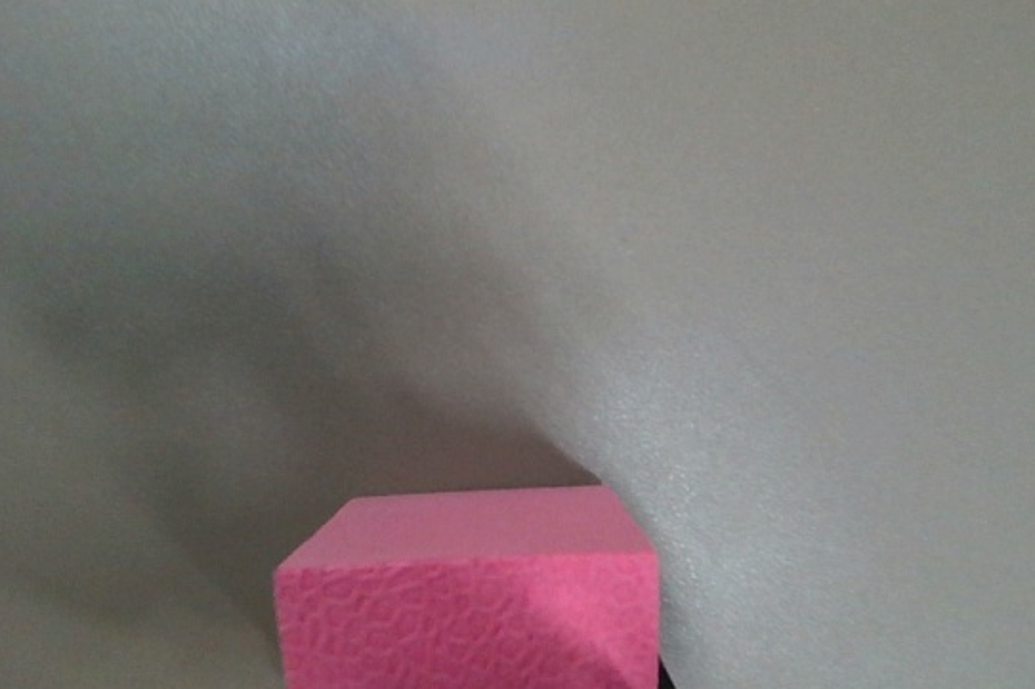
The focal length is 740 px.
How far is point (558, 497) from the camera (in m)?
0.163
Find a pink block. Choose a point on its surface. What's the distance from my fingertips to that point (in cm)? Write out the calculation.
Where the fingertips would meet: at (488, 659), depth ≈ 16.4 cm
Pink block: at (466, 634), depth ≈ 11.5 cm
Forward = object depth − fingertip depth = 11.5 − 16.4 = -4.9 cm
Right of the fingertips ≈ 0.0 cm
Down from the fingertips ≈ -2.2 cm
Distance = √(forward² + right² + down²) = √((-4.9)² + 0.0² + (-2.2)²) = 5.4 cm
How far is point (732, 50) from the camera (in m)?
0.173
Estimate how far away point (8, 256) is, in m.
0.161
